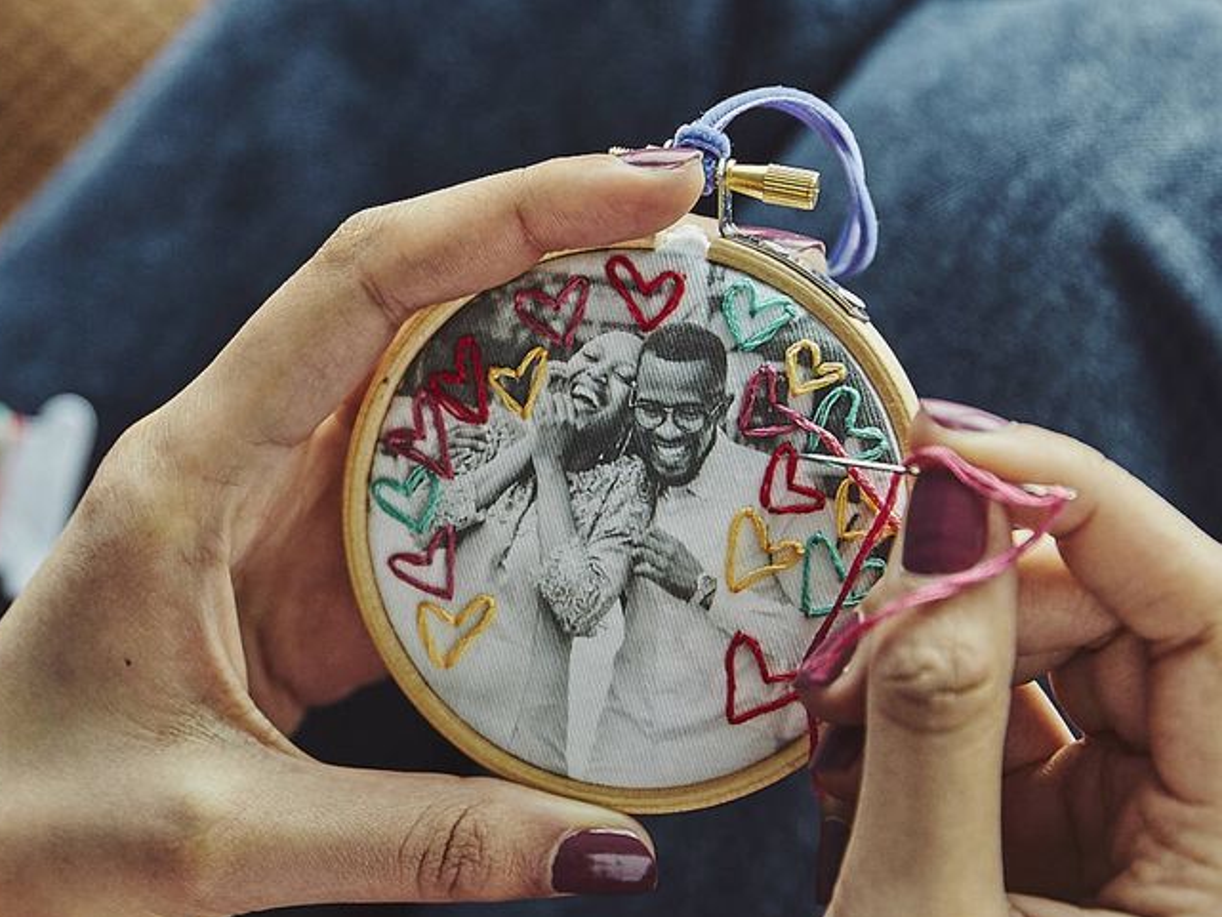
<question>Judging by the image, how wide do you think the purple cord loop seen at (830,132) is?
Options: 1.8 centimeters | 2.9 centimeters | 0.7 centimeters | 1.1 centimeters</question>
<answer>2.9 centimeters</answer>
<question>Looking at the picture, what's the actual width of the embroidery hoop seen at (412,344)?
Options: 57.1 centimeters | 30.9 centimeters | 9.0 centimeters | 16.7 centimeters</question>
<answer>9.0 centimeters</answer>
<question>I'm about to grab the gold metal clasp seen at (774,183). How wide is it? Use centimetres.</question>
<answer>0.5 centimeters</answer>
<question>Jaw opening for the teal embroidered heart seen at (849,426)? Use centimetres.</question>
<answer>1.2 centimeters</answer>
